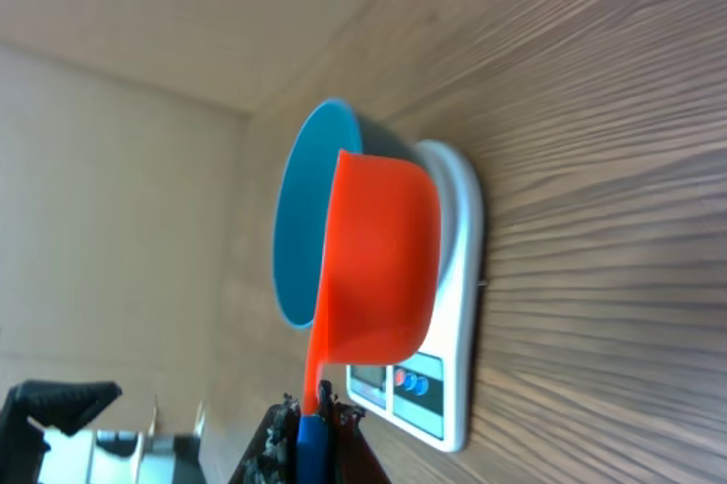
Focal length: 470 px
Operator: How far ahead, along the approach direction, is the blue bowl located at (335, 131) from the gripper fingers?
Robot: Close to 31.1cm.
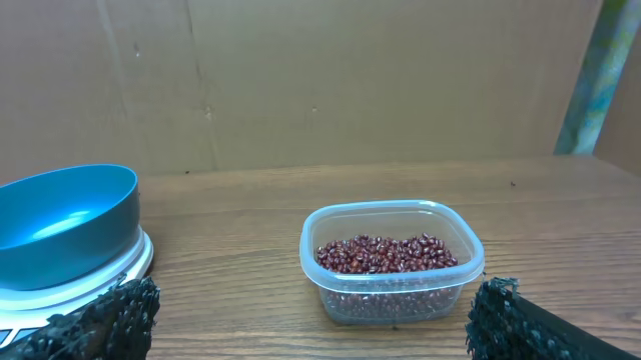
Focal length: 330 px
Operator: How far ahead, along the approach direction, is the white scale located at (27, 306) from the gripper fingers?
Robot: Close to 14.5cm.
